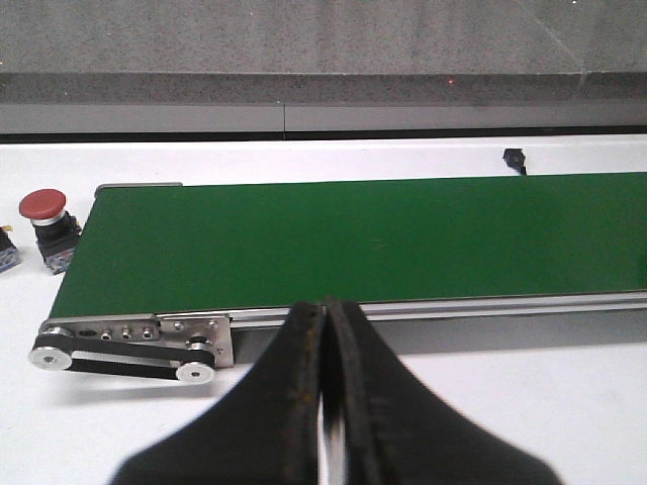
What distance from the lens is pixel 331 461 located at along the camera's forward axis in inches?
4.13

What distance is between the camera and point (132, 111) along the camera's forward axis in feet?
2.033

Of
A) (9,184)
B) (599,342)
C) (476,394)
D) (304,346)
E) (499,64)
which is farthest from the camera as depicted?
(499,64)

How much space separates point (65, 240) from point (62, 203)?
40 millimetres

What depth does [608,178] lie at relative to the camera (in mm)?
485

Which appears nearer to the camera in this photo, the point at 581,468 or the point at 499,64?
the point at 581,468

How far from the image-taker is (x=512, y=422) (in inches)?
14.91

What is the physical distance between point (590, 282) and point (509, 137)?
33.0 cm

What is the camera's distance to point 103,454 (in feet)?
1.157

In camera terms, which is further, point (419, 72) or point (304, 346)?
point (419, 72)

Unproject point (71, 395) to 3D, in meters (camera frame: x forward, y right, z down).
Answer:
(0.385, -0.195, 0.135)

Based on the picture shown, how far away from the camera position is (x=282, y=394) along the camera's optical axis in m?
0.076

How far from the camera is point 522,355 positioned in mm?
422

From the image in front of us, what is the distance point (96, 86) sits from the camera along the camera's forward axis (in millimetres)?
590

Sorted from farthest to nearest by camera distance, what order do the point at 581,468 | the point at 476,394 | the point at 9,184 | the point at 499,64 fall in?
the point at 499,64 > the point at 9,184 > the point at 476,394 > the point at 581,468

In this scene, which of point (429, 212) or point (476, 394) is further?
point (429, 212)

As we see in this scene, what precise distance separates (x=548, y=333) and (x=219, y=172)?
15.54 inches

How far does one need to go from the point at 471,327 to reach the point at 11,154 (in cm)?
57.3

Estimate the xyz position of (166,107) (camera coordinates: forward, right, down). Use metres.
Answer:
(0.617, -0.196, -0.139)

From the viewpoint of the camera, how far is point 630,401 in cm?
38.7

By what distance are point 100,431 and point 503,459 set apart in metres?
0.377

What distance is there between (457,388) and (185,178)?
380 millimetres

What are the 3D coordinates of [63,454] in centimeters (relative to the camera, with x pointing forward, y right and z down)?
(35.2, -18.4, 16.5)
